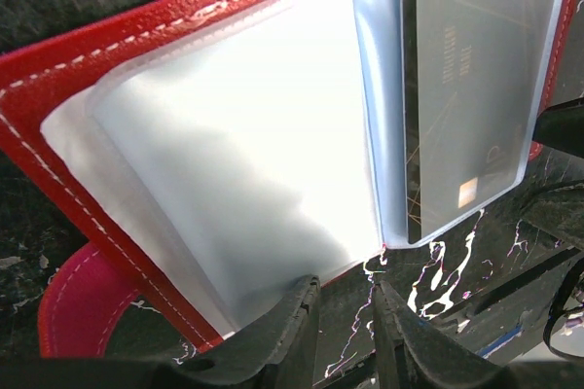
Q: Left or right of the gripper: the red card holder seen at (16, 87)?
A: left
